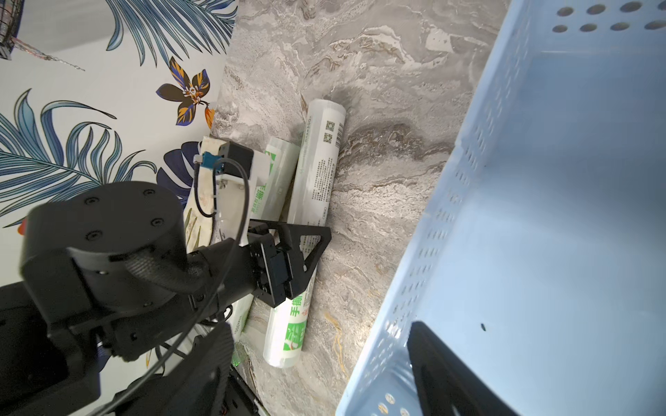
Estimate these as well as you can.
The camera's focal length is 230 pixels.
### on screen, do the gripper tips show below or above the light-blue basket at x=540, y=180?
below

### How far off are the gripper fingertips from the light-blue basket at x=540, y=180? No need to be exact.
approx. 208 millimeters

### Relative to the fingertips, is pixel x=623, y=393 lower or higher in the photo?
lower

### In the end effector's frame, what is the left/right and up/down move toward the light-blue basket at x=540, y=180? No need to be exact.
173 millimeters right / 21 millimeters up

